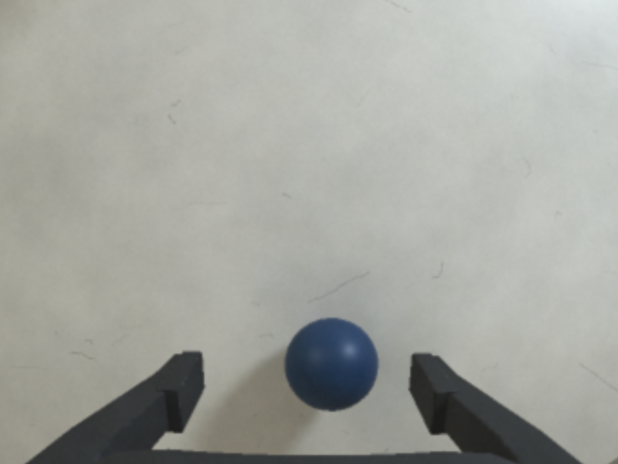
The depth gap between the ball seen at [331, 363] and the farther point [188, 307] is 3.5 cm.
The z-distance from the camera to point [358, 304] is 20.8 cm.
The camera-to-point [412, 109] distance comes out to 20.0 cm.
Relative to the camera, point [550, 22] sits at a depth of 19.6 cm.
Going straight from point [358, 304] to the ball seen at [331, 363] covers 4.3 cm.
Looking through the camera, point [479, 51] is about 19.8 cm away.
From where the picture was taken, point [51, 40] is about 19.0 cm away.
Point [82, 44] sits 19.1 cm from the camera.
